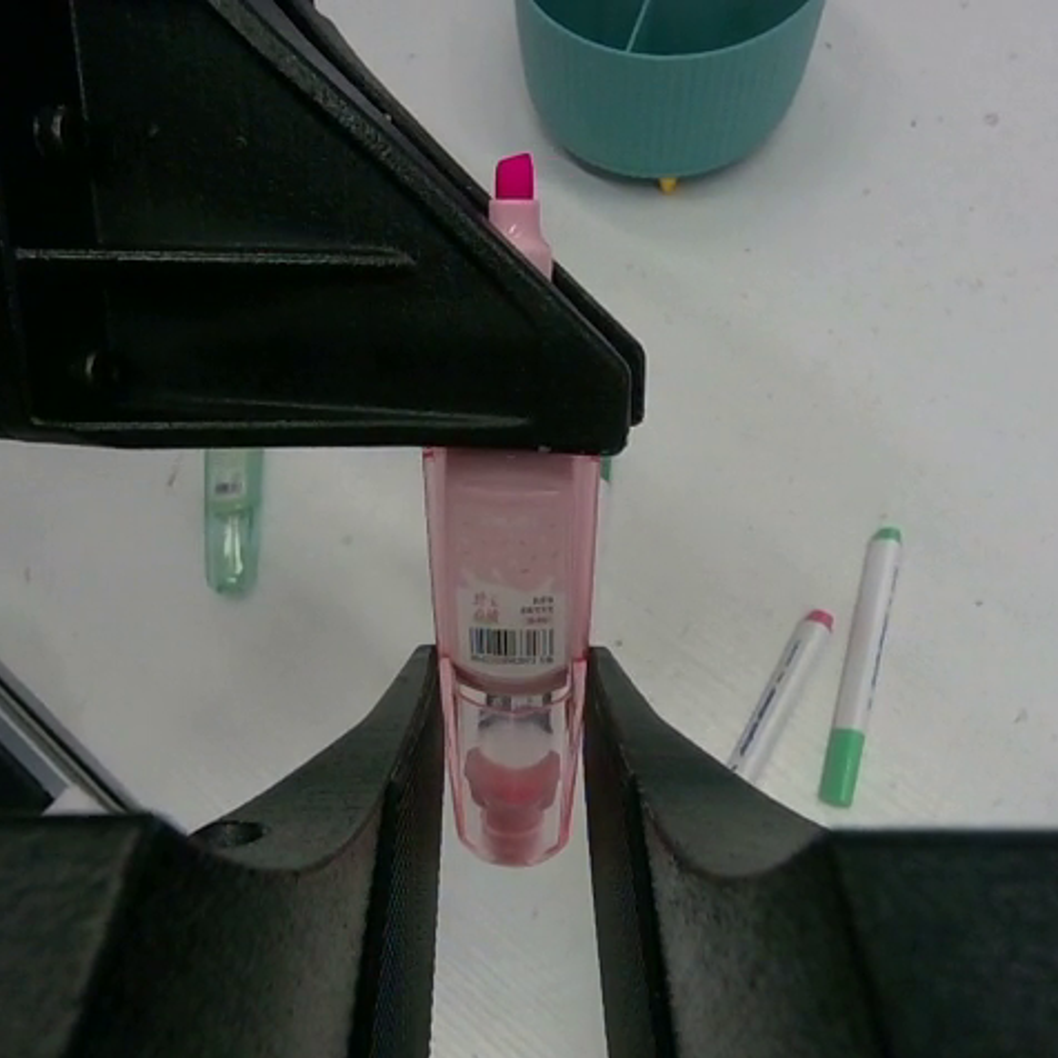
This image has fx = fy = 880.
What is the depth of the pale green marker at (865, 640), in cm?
38.3
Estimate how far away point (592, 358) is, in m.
0.117
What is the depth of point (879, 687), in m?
0.372
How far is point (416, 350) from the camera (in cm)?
11.7
